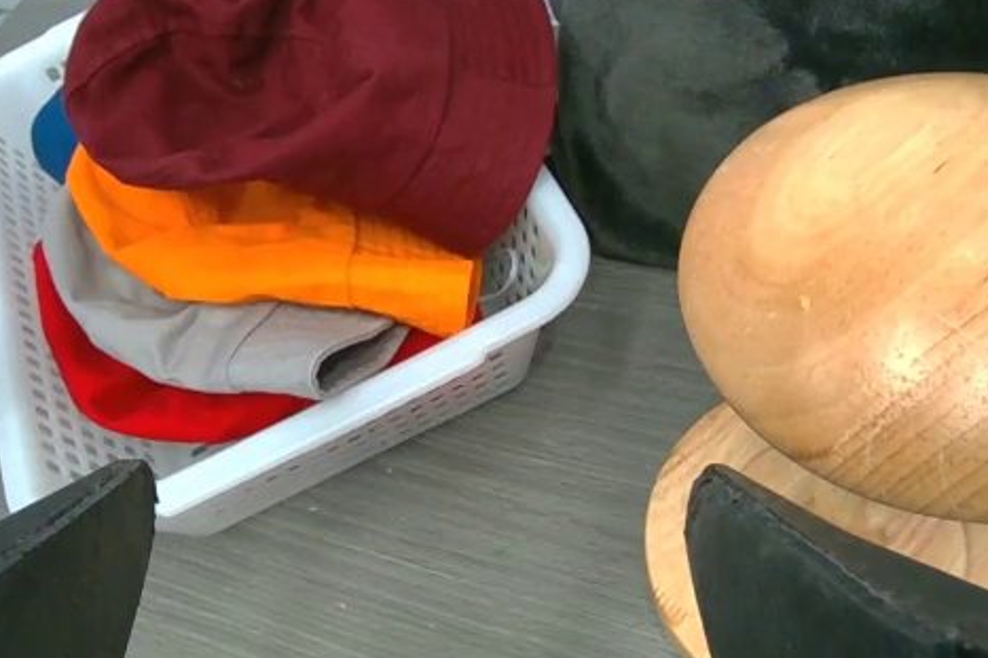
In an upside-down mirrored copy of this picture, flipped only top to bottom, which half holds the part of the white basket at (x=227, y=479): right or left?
left
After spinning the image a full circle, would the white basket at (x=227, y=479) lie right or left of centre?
left
